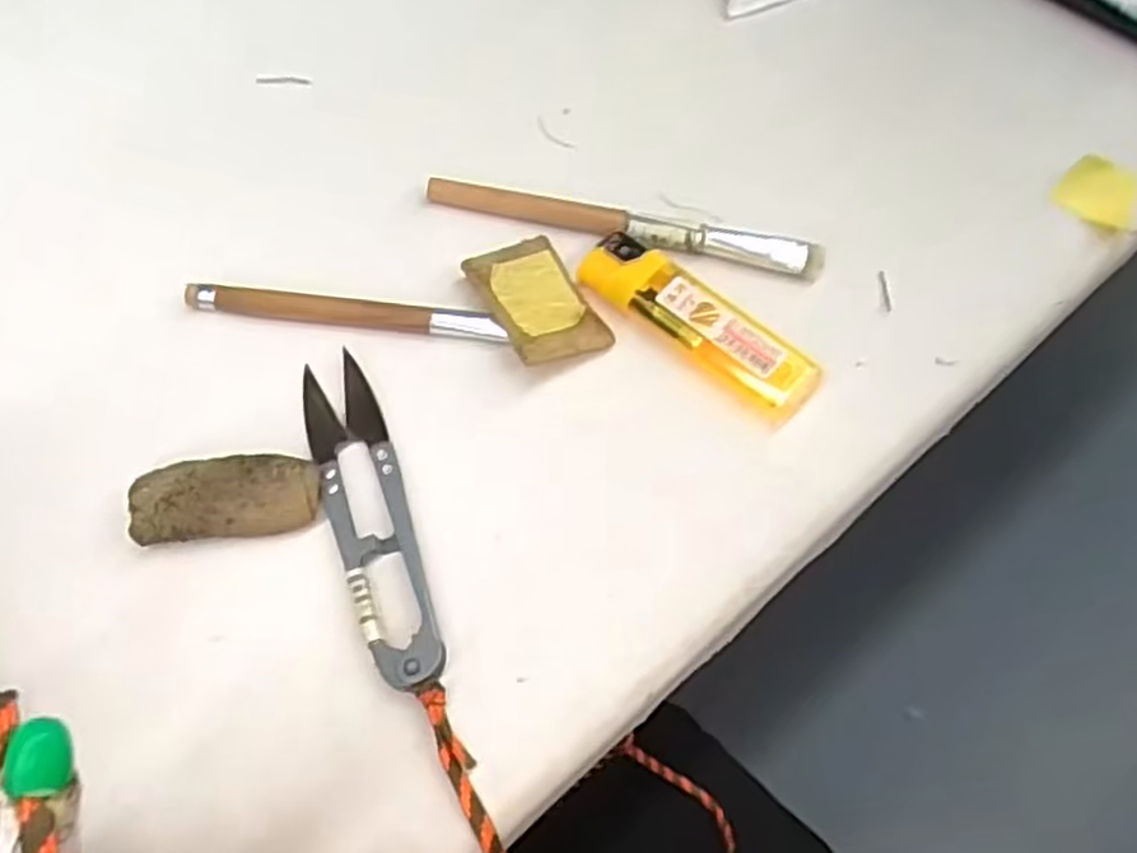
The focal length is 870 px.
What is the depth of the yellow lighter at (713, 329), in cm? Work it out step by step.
Opposite edges: (594, 247), (805, 402)
Real size across the view ≈ 8.0 cm
Size in pixels = √((805 - 594)² + (402 - 247)²) = 262 px
Distance from the camera = focal length × real size / size in pixels = 870 × 8.0 / 262 = 26.6 cm
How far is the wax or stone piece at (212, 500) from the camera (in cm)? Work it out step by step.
Opposite edges: (127, 506), (321, 490)
Real size across the view ≈ 5.5 cm
Size in pixels = √((321 - 127)² + (506 - 490)²) = 195 px
Distance from the camera = focal length × real size / size in pixels = 870 × 5.5 / 195 = 24.5 cm
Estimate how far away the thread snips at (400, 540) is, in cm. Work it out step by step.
Opposite edges: (344, 349), (429, 686)
Real size across the view ≈ 9.8 cm
Size in pixels = √((429 - 344)² + (686 - 349)²) = 348 px
Distance from the camera = focal length × real size / size in pixels = 870 × 9.8 / 348 = 24.5 cm
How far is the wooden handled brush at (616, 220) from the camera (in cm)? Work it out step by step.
Opposite edges: (426, 185), (821, 263)
Real size across the view ≈ 13.2 cm
Size in pixels = √((821 - 426)² + (263 - 185)²) = 403 px
Distance from the camera = focal length × real size / size in pixels = 870 × 13.2 / 403 = 28.5 cm
